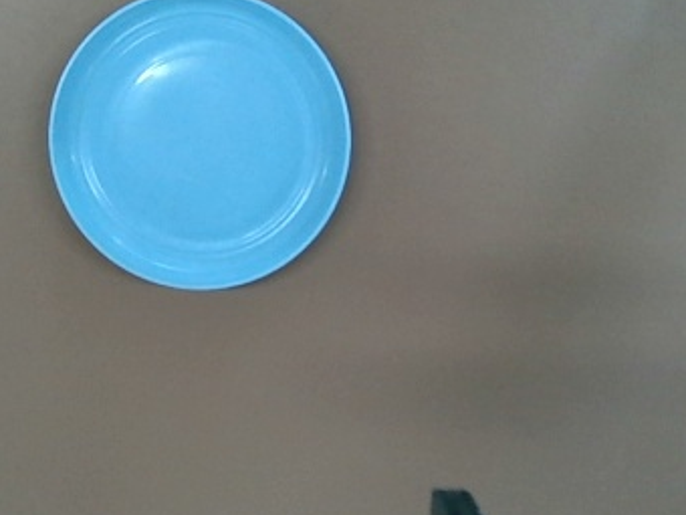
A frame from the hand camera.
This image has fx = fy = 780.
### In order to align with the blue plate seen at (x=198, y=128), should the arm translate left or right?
left

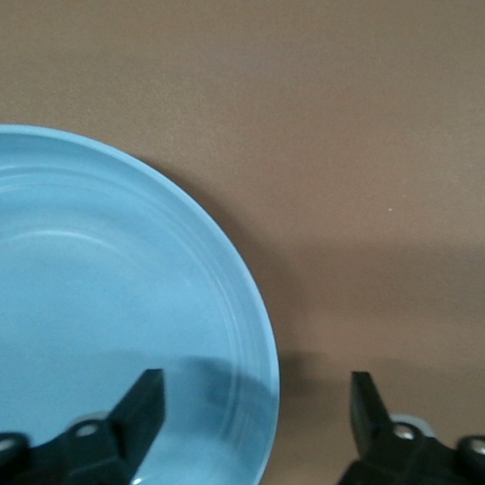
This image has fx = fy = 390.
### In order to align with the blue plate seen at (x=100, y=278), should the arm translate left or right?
left

